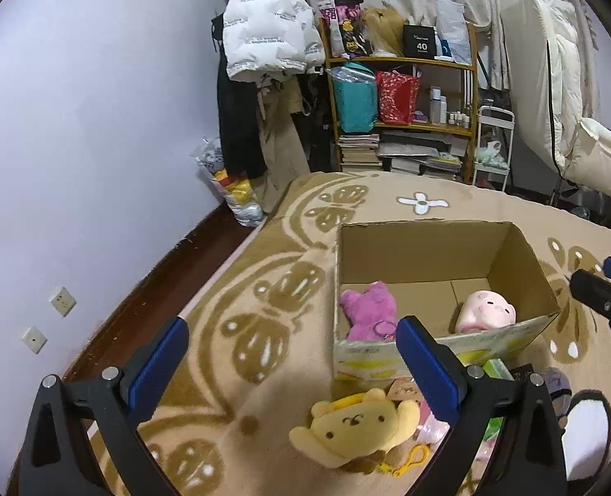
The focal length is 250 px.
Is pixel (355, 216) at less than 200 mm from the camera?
nope
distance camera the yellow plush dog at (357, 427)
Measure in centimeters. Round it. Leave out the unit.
17
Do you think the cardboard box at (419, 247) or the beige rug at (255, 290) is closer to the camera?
cardboard box
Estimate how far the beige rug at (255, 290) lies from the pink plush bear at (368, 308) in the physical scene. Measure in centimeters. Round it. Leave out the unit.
18
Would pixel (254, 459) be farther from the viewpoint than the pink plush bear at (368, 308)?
nope
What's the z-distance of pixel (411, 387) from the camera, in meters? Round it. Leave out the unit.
0.23
